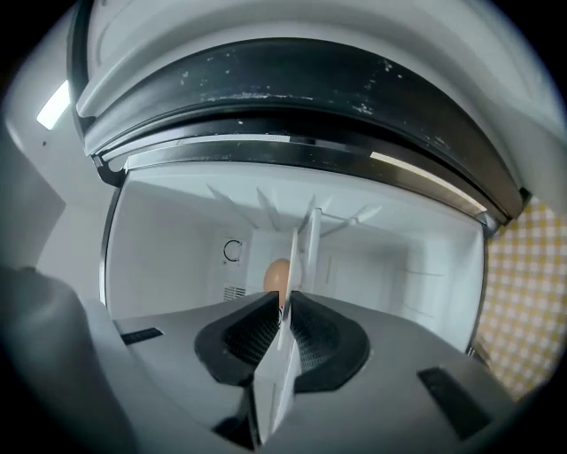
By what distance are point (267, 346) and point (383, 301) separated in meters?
0.267

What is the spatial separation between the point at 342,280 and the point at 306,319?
21.7 cm

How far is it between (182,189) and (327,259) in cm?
27.0

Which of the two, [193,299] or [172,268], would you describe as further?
[193,299]

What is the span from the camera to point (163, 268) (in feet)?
0.488

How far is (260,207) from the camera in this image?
13.7 cm

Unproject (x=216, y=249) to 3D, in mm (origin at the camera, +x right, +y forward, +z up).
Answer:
(-149, 277, -50)

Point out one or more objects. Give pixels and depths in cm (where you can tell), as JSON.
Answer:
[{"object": "egg", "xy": [275, 274], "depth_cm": 15.2}, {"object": "plate", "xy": [285, 356]}]

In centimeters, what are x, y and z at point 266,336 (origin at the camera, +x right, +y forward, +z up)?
(-1.3, 8.3, -8.1)

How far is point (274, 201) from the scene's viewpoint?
0.121m

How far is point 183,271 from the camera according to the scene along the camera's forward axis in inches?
7.49

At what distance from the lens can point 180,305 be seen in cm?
17.4

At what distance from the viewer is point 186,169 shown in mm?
77

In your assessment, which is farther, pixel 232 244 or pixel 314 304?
pixel 232 244

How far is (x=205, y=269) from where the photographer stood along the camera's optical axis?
25.5cm

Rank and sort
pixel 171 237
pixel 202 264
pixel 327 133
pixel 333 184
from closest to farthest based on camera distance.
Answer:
pixel 327 133 < pixel 333 184 < pixel 171 237 < pixel 202 264

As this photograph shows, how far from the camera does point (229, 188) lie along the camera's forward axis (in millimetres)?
109

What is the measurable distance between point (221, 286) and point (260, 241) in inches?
5.29
